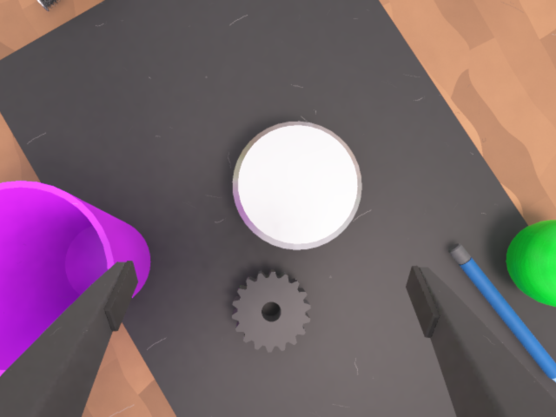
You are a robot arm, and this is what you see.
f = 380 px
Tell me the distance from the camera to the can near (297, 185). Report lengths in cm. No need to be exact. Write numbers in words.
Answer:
twenty-five centimetres
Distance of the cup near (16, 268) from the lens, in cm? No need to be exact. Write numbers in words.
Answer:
twenty-two centimetres
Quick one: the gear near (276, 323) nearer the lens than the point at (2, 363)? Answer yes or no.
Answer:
no
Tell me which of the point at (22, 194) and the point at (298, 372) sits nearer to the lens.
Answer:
the point at (22, 194)
